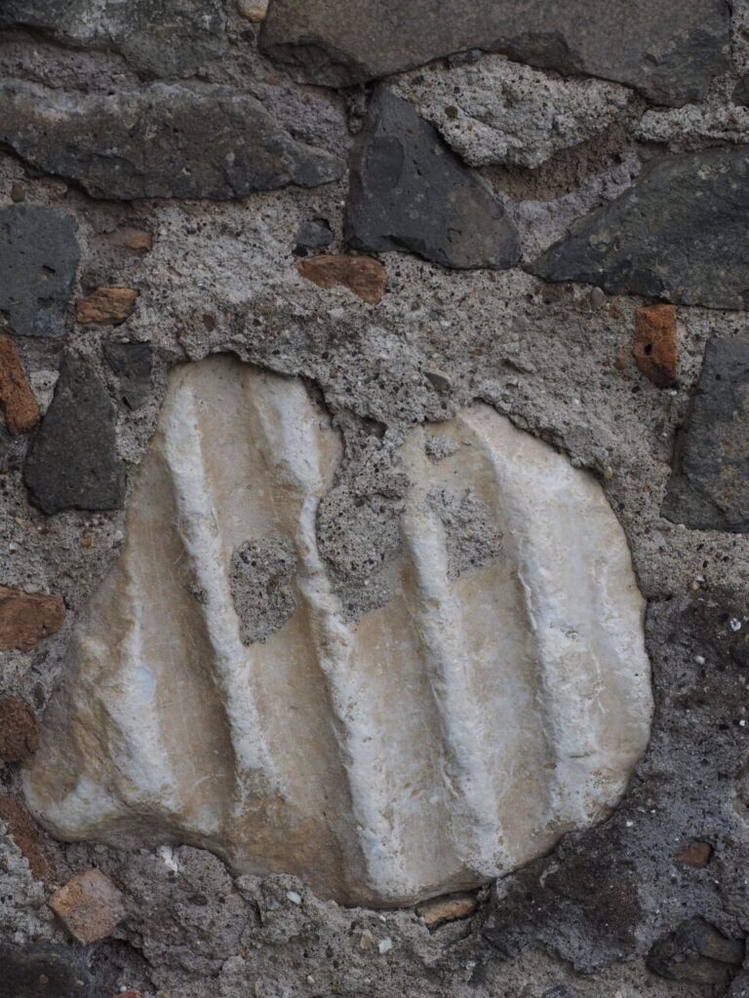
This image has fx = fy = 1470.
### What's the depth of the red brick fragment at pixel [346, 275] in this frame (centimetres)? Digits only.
72.3

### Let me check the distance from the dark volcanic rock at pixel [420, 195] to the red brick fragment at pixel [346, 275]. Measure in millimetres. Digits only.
53

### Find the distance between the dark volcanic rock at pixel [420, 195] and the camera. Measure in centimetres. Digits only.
72.1

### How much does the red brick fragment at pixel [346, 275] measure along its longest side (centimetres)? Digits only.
4.4

